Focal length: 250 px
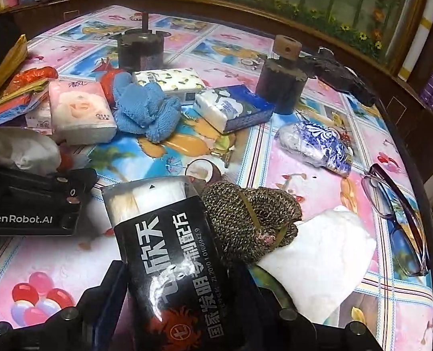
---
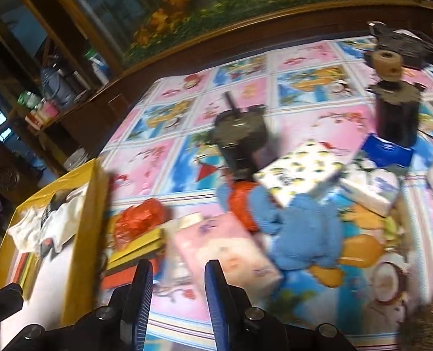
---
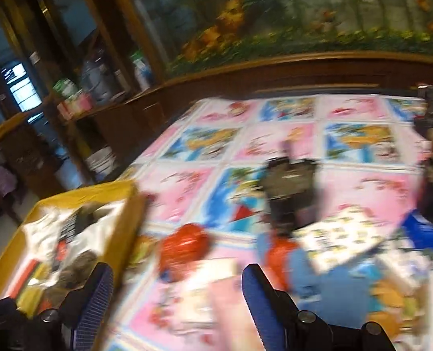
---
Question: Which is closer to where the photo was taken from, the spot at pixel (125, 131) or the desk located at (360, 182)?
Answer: the desk located at (360, 182)

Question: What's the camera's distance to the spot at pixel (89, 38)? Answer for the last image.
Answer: 176.8 centimeters

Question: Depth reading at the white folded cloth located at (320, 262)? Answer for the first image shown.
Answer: 15.3 centimeters

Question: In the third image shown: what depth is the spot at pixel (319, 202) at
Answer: 27.3 centimeters

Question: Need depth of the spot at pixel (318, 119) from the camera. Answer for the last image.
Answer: 44.6 centimeters

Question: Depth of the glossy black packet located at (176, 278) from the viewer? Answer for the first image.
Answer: 10.6 centimeters

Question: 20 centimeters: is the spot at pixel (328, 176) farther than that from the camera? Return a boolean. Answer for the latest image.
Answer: true

